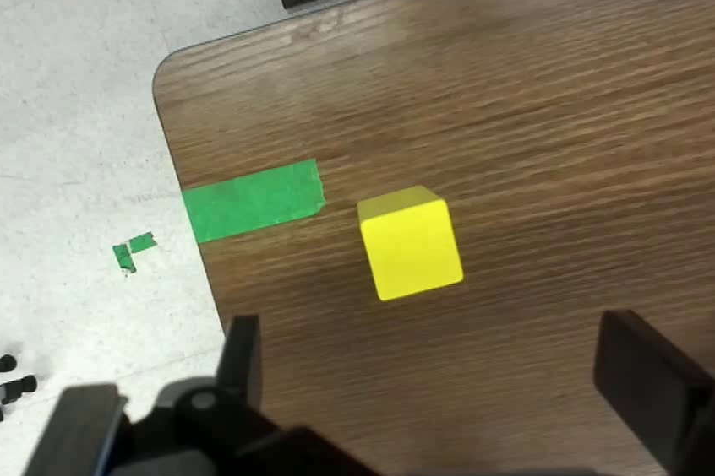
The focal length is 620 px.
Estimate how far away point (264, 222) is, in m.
0.272
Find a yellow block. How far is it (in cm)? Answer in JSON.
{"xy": [405, 219], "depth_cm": 20.5}
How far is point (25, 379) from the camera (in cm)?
99.8
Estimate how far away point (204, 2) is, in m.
0.875
